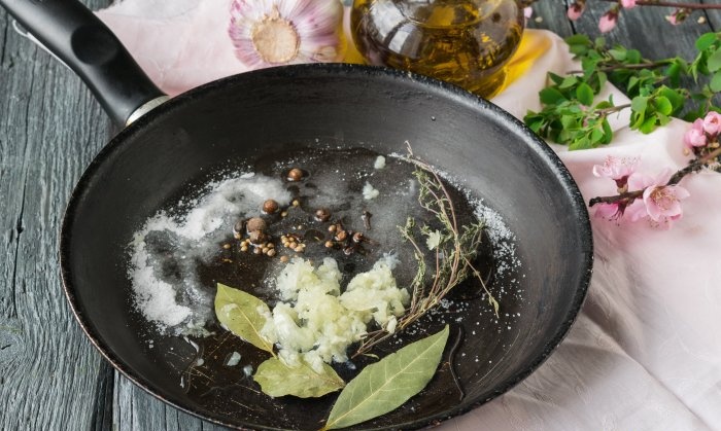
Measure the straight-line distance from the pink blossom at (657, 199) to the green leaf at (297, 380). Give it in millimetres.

Around 185 mm.

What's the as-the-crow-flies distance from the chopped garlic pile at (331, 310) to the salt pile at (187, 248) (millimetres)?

roughly 82 mm

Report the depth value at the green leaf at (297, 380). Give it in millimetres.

Approximately 520 mm.

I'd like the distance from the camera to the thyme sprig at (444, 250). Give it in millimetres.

578 mm.

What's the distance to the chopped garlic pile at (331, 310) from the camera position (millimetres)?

Looks like 542 mm.

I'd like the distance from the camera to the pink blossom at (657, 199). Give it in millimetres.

Maybe 571 mm.

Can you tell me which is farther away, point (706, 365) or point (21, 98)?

Probably point (21, 98).

